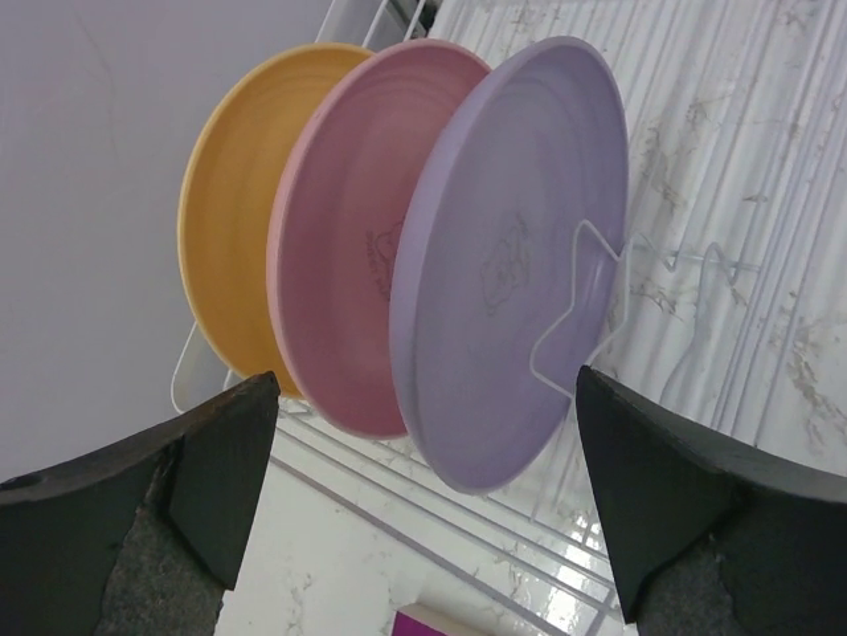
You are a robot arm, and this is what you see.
Prompt: For someone behind the camera facing the same way, is the yellow plate at pixel (245, 142) on their right-hand side?
Response: no

Prompt: Pulling the yellow plate at pixel (245, 142) toward the side edge of the photo it's farthest from: left or right?
Response: right

